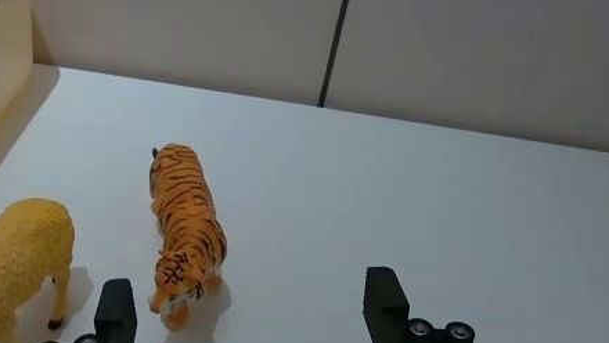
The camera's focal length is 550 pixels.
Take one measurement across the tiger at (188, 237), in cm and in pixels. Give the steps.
Physical size ≈ 7.9 cm
Edges: (188, 147), (188, 318)
Size in the image = 318 − 147 = 171 px
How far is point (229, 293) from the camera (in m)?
0.262
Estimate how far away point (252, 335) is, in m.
0.245
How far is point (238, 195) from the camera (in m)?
0.317
